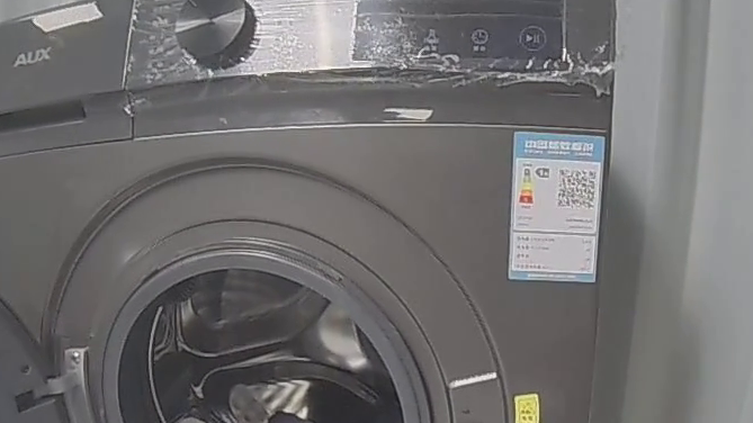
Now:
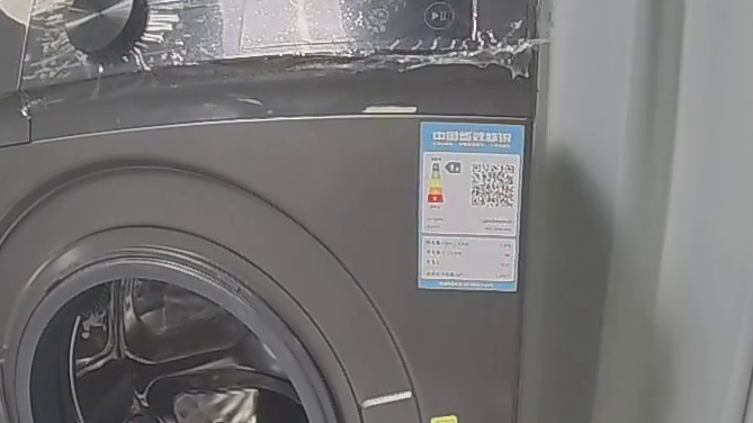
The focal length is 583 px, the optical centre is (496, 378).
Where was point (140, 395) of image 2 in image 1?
[196, 387]
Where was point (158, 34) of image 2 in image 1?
[265, 43]
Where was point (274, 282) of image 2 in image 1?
[371, 273]
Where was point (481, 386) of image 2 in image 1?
[561, 367]
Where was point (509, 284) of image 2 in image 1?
[588, 275]
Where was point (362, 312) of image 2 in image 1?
[455, 300]
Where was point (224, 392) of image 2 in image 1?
[275, 383]
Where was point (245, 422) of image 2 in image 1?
[298, 411]
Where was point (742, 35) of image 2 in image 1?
out of view
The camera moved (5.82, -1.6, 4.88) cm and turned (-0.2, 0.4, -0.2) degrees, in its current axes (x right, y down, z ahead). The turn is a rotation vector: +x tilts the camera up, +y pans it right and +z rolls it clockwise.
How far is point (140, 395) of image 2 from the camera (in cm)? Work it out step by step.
Same point in image 1: (196, 387)
Lens distortion: too large to triangulate
Depth by eye ~ 75.4 cm
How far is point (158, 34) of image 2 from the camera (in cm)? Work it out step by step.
Same point in image 1: (265, 43)
Lens distortion: too large to triangulate
Depth by eye ~ 32.5 cm
